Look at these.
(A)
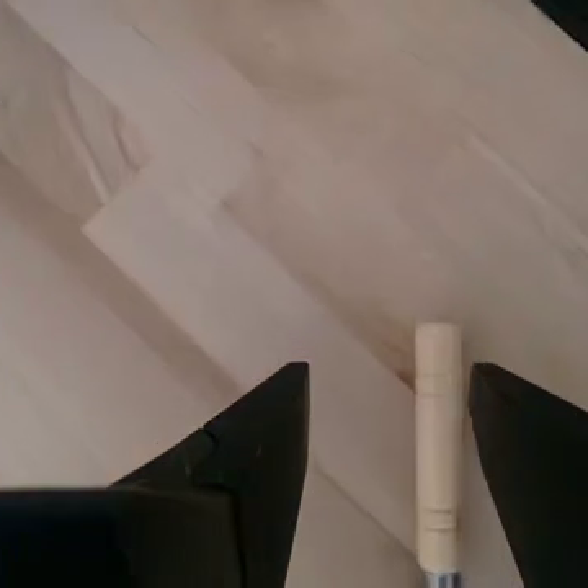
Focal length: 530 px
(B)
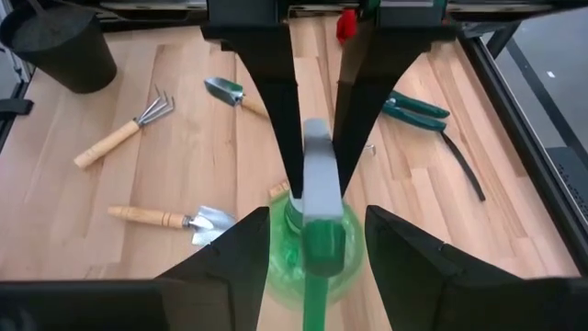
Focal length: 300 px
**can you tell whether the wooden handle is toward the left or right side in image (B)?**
left

